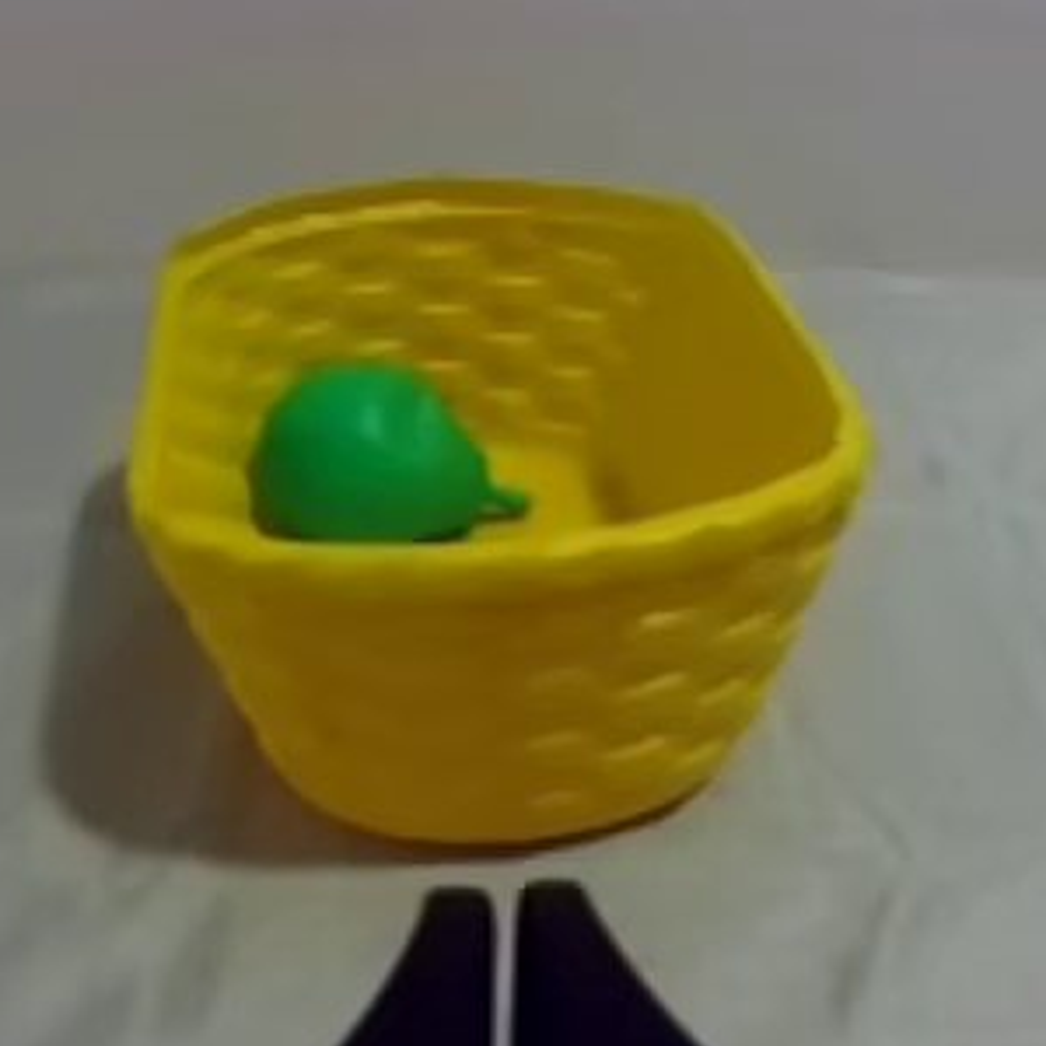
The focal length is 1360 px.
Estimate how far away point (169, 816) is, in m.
0.392
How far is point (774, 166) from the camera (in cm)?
64.3
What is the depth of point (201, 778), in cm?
40.4
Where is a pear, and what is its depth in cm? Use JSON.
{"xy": [372, 456], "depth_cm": 41.4}
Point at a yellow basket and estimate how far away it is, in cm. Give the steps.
Position in the image: (484, 694)
Opposite edges: (131, 512), (851, 512)
Span in the image = 851 - 131 = 720 px
Physical span ≈ 17.6 cm
Distance from the camera = focal length * physical span / span in the image = 1360 * 17.6 / 720 = 33.2 cm
